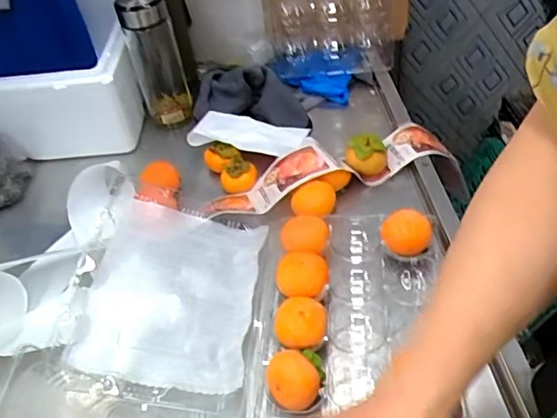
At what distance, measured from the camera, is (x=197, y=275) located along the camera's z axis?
52.0 cm

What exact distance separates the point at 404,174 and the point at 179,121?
32.9 centimetres

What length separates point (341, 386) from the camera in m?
0.465

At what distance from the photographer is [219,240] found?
55.9 centimetres

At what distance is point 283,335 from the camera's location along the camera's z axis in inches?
18.27

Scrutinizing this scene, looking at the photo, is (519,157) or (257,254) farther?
(257,254)

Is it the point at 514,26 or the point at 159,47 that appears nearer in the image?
the point at 159,47

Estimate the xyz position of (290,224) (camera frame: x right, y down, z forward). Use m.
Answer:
(0.013, 0.016, 0.545)

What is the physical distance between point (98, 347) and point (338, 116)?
1.670ft

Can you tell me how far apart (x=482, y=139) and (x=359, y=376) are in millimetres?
856

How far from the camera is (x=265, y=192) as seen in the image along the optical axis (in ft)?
1.984

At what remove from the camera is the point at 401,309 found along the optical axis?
49.3 cm

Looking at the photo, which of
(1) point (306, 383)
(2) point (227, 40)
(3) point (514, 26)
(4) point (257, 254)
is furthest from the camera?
(3) point (514, 26)

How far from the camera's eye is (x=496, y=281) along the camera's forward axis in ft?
0.983

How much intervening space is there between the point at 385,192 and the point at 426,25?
0.527m

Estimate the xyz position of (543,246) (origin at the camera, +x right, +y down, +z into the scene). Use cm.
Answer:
(15.0, 2.1, 29.2)

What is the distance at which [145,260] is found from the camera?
51.6 centimetres

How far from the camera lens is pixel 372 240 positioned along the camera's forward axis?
0.571 meters

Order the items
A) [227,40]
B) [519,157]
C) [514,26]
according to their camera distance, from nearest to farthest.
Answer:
[519,157]
[227,40]
[514,26]

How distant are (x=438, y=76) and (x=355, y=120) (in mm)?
373

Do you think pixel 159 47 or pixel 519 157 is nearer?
pixel 519 157

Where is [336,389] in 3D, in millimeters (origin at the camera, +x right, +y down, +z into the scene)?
(53, 163, 466)

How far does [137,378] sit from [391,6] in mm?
573
